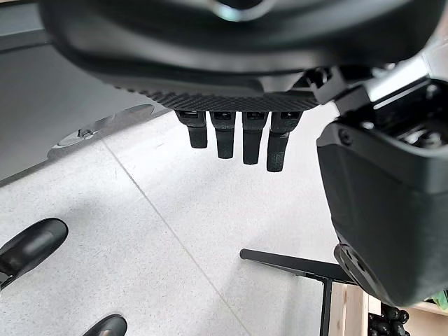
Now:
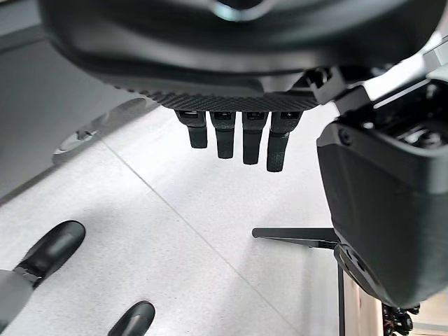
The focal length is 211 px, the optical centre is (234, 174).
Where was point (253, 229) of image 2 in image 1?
[241, 250]
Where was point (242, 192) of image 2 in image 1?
[236, 210]
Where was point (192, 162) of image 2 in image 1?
[190, 172]
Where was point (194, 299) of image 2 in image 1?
[171, 318]
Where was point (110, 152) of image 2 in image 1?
[108, 153]
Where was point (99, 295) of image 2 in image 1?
[71, 302]
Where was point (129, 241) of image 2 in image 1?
[112, 247]
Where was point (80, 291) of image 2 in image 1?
[51, 295]
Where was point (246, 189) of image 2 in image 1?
[240, 208]
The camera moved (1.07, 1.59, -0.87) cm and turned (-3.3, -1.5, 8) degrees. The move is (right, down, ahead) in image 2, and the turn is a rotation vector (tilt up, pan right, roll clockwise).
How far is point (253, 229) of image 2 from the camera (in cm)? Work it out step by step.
Match in image 1: (241, 250)
Lens distortion: small
Without the rotation = (241, 250) rotated by (3.3, 1.5, -8) degrees = (256, 235)
Disparity in y = 235 - 229 = 6 px, too small to triangulate
Depth by eye ≈ 70.4 cm
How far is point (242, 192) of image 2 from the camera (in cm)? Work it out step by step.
Match in image 1: (236, 210)
Lens distortion: small
Without the rotation = (236, 210) rotated by (3.3, 1.5, -8) degrees = (246, 197)
Disparity in y = 197 - 192 = 5 px, too small to triangulate
Depth by eye ≈ 72.6 cm
